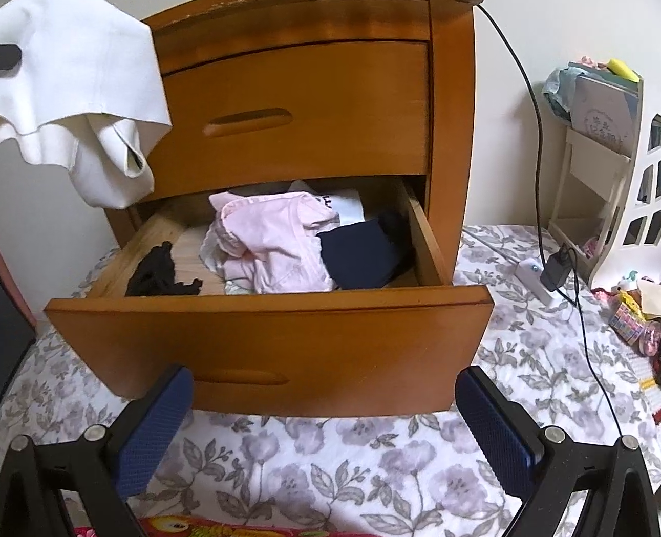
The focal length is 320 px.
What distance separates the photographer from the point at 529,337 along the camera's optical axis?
0.46 meters

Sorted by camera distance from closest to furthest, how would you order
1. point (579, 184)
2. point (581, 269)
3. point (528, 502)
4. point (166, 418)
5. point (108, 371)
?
point (528, 502), point (166, 418), point (108, 371), point (581, 269), point (579, 184)

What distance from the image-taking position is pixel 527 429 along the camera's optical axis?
6.8 cm

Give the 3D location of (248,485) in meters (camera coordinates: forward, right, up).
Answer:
(0.319, -0.102, -0.273)

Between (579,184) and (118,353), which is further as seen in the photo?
(579,184)

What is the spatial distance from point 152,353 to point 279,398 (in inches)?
4.58

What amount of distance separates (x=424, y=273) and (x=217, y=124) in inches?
10.73

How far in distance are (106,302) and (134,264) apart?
0.531 ft

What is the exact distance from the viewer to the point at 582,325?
451mm

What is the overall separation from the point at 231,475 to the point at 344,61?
1.628 feet

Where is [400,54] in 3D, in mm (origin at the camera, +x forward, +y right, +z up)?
(250, 70, 209)

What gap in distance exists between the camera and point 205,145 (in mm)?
314

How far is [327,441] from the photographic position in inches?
14.46

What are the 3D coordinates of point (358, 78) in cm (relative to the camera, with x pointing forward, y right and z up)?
(26.9, 2.9, 18.7)

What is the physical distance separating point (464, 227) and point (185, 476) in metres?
0.77

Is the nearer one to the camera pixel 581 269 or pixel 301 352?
pixel 301 352

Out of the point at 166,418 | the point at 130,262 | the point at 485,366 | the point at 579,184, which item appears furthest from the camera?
the point at 579,184

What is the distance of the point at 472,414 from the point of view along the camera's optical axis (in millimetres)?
94

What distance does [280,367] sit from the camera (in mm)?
224

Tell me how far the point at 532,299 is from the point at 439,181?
36.9cm

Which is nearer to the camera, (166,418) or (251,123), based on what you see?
(166,418)

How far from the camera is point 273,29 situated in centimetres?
23.6

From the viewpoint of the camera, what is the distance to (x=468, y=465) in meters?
0.31
